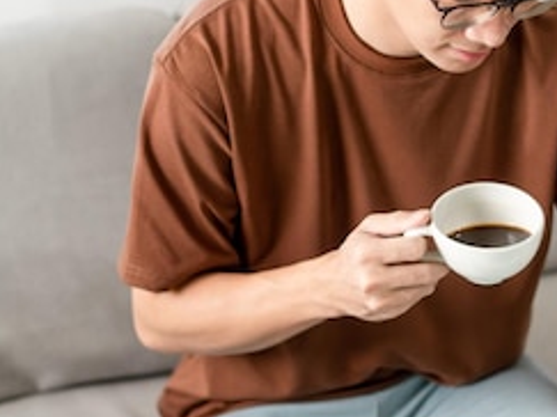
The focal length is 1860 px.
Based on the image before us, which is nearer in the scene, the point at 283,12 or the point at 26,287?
the point at 283,12

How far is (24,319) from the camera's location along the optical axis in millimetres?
2288

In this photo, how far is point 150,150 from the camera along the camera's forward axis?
1.84 m

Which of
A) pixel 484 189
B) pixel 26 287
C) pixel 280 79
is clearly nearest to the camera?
pixel 484 189

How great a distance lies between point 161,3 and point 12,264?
57 centimetres

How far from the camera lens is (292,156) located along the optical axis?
1.88 m

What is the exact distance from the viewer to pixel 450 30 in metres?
1.65

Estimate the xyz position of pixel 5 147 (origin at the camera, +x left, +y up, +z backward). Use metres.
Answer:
(0.33, 0.07, -2.28)

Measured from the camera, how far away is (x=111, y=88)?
2313 millimetres

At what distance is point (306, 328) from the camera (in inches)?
73.5

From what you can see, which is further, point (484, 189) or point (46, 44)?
point (46, 44)

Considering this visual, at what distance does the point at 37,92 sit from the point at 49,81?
0.02 metres

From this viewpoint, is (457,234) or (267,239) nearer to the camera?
(457,234)

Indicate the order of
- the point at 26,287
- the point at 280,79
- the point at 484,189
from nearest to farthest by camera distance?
1. the point at 484,189
2. the point at 280,79
3. the point at 26,287

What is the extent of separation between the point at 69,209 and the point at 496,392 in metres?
0.61

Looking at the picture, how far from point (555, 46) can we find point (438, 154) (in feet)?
0.53

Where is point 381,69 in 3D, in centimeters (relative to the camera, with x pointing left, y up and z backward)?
(-10, 14, -184)

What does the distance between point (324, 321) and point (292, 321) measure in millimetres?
150

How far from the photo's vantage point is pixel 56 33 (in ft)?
7.66

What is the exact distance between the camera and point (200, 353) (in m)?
1.93

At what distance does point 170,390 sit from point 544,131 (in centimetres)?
53

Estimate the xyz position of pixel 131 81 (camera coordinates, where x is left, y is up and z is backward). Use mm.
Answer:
(180, 156, -2321)

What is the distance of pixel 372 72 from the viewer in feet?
6.04
